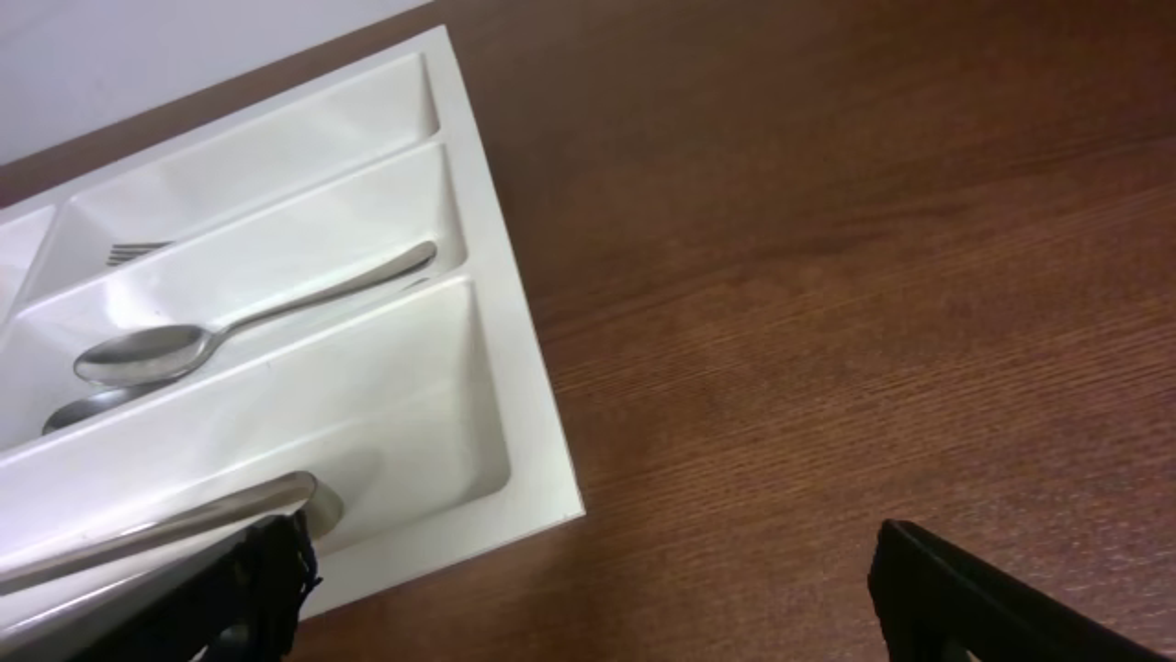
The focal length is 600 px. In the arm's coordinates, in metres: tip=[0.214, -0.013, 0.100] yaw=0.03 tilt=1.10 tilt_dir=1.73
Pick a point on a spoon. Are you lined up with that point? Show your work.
Spoon: pixel (160, 352)
Where the gripper would land if lowered straight down: (673, 660)
Error right in the picture: about -0.252 m
Error up in the picture: about 0.148 m
Picture right, in the arm's axes = (cos(yaw), sin(yaw)) = (cos(0.03), sin(0.03)) = (1.000, 0.030)
Picture up, in the arm's axes = (-sin(yaw), cos(yaw)) = (-0.030, 1.000)
Move = error right * picture right + error up * picture up = -0.252 * (1.000, 0.030) + 0.148 * (-0.030, 1.000) = (-0.256, 0.140) m
Target = tip + move = (0.214, -0.013) + (-0.256, 0.140) = (-0.042, 0.127) m
Distance to move = sqrt((-0.256)^2 + 0.140^2) = 0.292 m
Lined up (within 0.02 m)? 0.292 >= 0.02, so no
